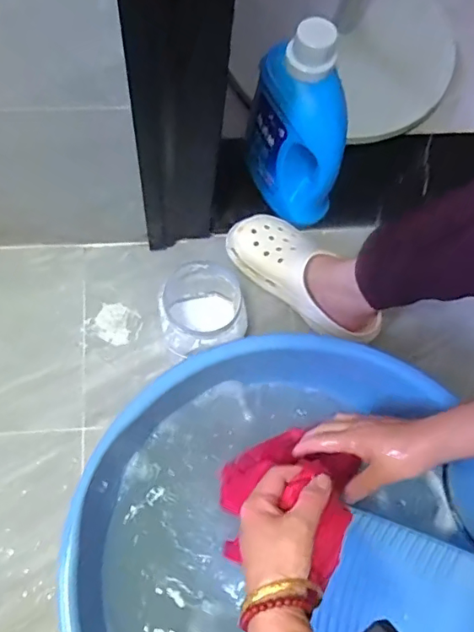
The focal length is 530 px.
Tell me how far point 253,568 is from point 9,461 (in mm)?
433

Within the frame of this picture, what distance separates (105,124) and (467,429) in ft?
1.504

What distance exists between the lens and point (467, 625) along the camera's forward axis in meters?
0.513

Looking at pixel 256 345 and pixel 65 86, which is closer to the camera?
pixel 65 86

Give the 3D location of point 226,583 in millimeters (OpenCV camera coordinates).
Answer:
(-13, 295, 571)

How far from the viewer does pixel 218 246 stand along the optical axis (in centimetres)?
82.1

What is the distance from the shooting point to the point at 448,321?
0.805 m

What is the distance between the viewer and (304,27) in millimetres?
601

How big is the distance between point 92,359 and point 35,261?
17.4 centimetres

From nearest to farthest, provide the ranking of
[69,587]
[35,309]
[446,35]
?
[69,587], [35,309], [446,35]

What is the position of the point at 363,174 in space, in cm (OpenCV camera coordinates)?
(20.1, -22.7, 88.4)

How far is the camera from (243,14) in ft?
3.636

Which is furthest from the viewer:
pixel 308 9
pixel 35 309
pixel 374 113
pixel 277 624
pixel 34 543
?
pixel 308 9

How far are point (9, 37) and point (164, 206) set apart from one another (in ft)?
0.910

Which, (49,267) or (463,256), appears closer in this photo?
(463,256)

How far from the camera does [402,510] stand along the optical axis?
65.8cm

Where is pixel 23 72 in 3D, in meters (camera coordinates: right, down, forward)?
(-0.197, -0.222, 0.480)

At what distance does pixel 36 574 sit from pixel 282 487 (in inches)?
15.95

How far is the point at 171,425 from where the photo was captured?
62.2cm

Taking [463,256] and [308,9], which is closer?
[463,256]

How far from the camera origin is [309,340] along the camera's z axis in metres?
0.597

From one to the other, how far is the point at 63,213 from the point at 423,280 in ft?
1.532

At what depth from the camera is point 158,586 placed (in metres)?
0.569
